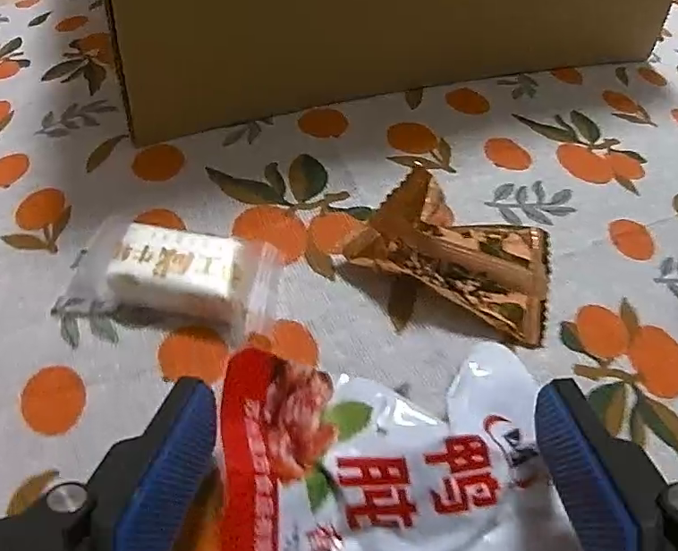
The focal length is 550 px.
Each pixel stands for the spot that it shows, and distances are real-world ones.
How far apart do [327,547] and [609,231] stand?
153mm

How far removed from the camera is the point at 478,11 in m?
0.215

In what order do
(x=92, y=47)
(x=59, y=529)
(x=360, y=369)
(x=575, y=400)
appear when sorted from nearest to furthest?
(x=59, y=529) → (x=575, y=400) → (x=360, y=369) → (x=92, y=47)

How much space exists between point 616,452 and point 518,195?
0.428ft

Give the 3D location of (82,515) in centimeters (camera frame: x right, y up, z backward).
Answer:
(-4.0, -3.8, -7.4)

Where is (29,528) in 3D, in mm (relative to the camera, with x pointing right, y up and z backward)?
(-48, -39, -68)

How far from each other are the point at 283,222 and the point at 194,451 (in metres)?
0.094

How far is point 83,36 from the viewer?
0.263 metres

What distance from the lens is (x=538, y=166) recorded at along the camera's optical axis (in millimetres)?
211

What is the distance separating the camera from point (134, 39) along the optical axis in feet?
0.543

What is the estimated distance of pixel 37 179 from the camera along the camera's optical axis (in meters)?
0.189

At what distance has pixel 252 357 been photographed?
0.413ft

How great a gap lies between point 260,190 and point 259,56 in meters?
0.051

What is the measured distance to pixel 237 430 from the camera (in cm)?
11.8

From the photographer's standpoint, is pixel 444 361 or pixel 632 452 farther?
pixel 444 361

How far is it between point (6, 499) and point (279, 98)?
174mm

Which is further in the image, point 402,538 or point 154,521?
point 402,538

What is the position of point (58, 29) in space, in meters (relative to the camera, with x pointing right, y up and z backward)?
(-0.167, 0.139, -0.268)

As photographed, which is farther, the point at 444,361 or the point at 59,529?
the point at 444,361

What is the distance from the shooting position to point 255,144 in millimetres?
208

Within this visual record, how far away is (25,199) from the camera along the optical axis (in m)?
0.181

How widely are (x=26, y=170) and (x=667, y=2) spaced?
0.346 meters

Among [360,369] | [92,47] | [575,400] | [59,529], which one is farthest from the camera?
[92,47]
